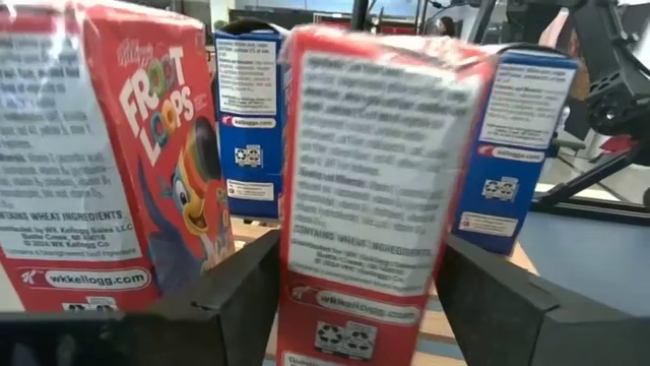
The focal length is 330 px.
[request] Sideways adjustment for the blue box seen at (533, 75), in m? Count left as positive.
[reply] -0.091
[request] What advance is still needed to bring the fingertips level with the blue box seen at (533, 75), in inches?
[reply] 2.9
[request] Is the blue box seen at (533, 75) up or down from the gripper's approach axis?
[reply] up
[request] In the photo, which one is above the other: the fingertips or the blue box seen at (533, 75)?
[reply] the blue box seen at (533, 75)
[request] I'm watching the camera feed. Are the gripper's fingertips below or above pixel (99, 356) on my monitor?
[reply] above
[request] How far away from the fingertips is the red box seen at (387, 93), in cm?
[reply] 5.8
